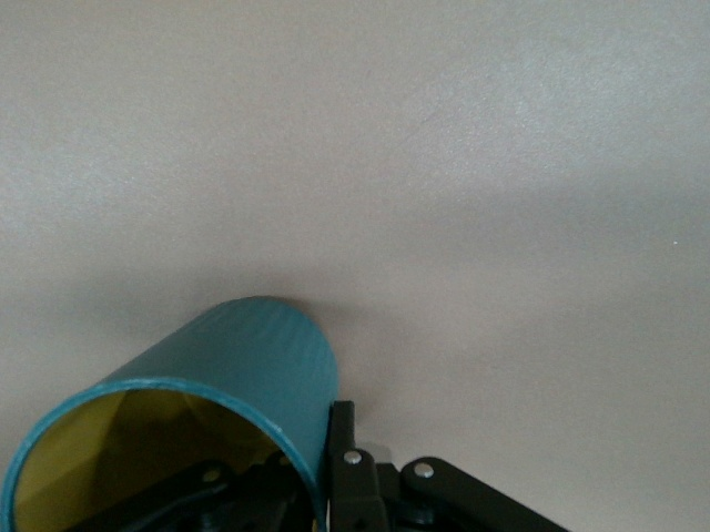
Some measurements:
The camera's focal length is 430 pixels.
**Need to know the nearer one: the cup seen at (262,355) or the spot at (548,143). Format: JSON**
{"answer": "cup seen at (262,355)"}

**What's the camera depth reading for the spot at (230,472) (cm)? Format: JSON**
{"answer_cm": 11.2}

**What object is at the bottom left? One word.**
Cup

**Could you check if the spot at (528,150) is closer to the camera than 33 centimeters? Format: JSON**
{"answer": true}

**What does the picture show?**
A black gripper holds the wall of a blue cup with a yellow inside, against a plain pale grey surface.

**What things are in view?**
Blue cup, black gripper, grey surface

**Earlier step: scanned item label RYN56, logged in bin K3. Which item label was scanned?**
The scanned item label was RYN56.

